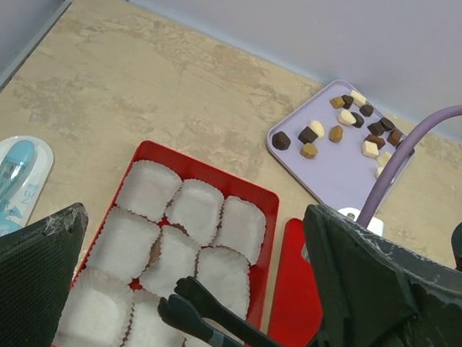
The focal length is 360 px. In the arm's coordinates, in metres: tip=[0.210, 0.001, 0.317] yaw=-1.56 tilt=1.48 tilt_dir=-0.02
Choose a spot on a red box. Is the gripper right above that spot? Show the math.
Red box: at (190, 168)
Where the gripper would land: (118, 336)
Error right in the image ≈ 0.057 m
Error up in the image ≈ 0.203 m
Image right, in the arm's axes = (cos(yaw), sin(yaw)) = (cos(-1.56), sin(-1.56)) = (0.011, -1.000)
Image up, in the arm's axes = (-sin(yaw), cos(yaw)) = (1.000, 0.011)
Move = error right * image right + error up * image up = 0.057 * (0.011, -1.000) + 0.203 * (1.000, 0.011) = (0.204, -0.055) m
New position = tip + move = (0.210, 0.001) + (0.204, -0.055) = (0.414, -0.054) m
Length of the move = sqrt(0.204^2 + (-0.055)^2) = 0.211 m
Lined up (within 0.02 m)? 0.211 >= 0.02, so no
